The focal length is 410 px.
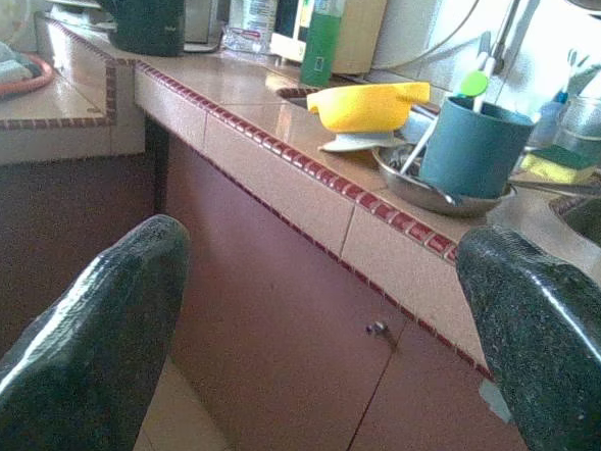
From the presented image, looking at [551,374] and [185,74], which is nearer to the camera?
[551,374]

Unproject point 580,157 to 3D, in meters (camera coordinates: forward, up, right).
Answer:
(0.582, 0.096, 0.394)

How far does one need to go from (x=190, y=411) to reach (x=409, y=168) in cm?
80.0

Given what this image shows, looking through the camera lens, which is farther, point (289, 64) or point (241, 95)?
point (289, 64)

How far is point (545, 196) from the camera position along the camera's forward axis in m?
0.483

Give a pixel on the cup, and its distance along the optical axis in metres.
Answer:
[472, 147], 0.342 metres

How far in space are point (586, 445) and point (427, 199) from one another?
1.033 feet

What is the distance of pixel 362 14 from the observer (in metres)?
0.857

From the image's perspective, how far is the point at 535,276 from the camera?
0.237 ft

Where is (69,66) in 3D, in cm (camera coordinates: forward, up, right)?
(85.8, 34.1, -49.5)

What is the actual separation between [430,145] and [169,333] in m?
0.345

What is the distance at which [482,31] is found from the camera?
2.603ft

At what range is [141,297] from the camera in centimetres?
7.1

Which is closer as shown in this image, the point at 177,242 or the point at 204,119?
the point at 177,242

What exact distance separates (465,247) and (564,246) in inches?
13.11

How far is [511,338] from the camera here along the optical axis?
0.252 ft

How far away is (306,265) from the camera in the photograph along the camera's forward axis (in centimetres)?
54.2

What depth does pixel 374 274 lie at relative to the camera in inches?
14.97
